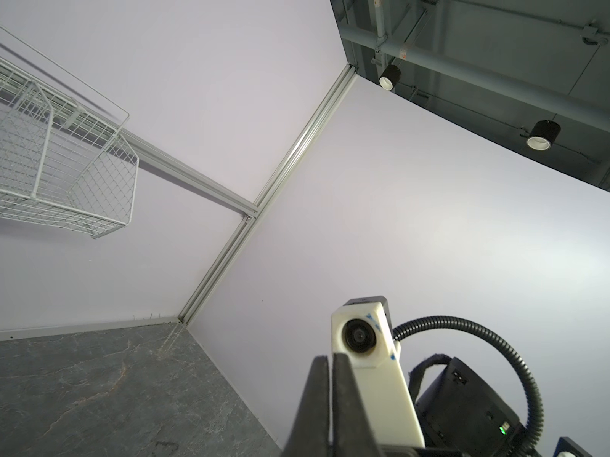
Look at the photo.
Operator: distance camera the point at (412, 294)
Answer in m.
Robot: About 0.668 m.
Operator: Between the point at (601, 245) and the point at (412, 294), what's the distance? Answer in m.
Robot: About 0.440 m.
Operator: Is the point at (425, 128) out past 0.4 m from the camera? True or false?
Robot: True.
